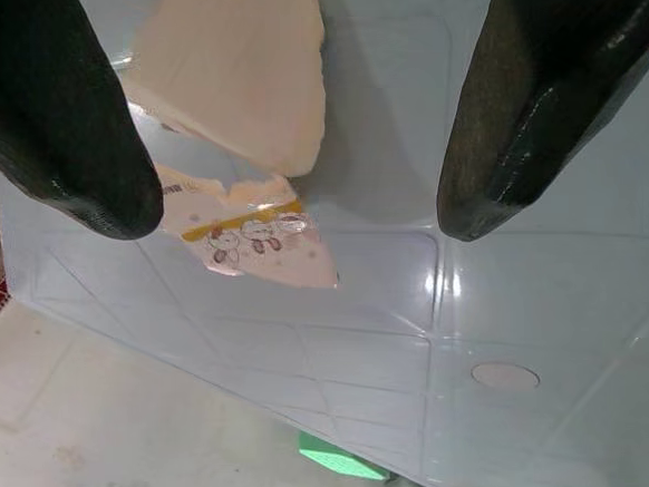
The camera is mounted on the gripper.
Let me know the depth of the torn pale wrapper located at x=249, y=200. 19.0 cm
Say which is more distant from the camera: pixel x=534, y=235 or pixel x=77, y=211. pixel x=534, y=235
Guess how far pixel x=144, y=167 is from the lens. 9.7 cm
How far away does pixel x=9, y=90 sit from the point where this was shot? 6.5 cm
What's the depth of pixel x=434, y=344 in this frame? 32.0 cm
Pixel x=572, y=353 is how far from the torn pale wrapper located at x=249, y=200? 22.1 cm
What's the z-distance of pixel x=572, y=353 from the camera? 27.4 cm
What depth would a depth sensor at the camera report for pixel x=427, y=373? 36.2 cm
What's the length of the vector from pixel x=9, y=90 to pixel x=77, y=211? 2.3 cm
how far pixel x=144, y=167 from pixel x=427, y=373 31.6 cm
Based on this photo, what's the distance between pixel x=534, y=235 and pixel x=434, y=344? 14.0 cm
